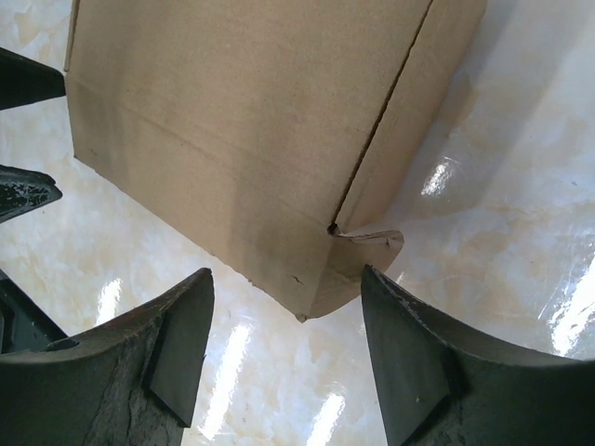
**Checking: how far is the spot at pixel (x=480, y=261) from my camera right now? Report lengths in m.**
Estimated at 0.153 m.

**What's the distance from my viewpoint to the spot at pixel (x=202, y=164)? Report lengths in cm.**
15.4 cm or so.

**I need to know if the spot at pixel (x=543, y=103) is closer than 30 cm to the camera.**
Yes.

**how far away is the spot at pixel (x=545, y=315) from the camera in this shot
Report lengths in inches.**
5.6 in, roughly.

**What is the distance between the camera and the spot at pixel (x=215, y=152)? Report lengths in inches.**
Its depth is about 5.9 in.

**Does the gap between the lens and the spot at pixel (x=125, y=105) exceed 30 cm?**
No.

